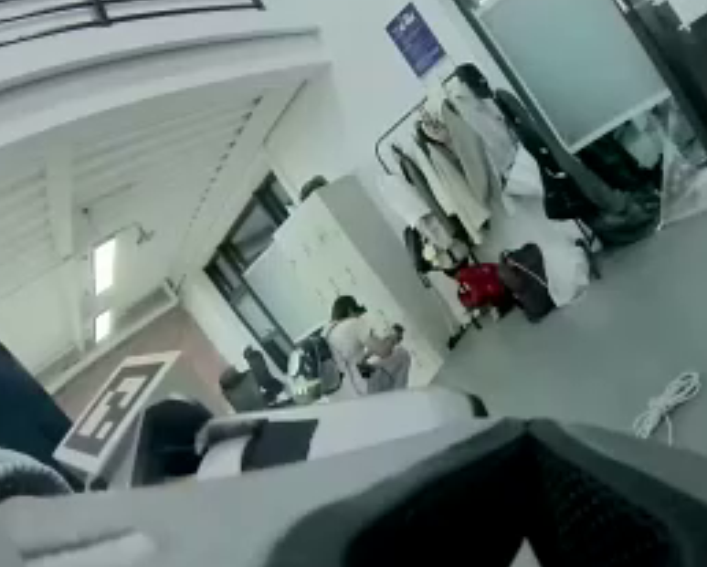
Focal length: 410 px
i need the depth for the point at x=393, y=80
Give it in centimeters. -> 287.4 cm
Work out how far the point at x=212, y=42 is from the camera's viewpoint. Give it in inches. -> 107.4 in
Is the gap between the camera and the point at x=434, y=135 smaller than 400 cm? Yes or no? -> Yes
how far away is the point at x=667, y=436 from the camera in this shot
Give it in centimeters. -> 96.5 cm
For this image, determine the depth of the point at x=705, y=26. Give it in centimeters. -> 153.9 cm
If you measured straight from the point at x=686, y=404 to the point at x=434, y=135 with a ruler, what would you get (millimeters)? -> 2125 mm
